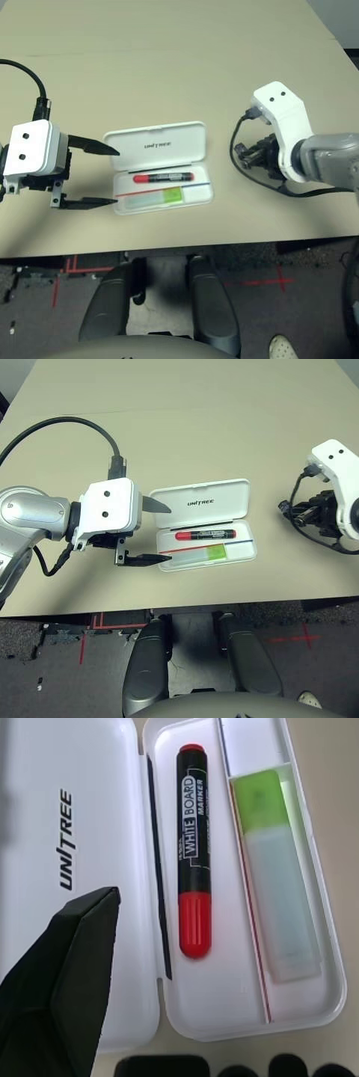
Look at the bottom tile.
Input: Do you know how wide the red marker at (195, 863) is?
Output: ~1.7 cm
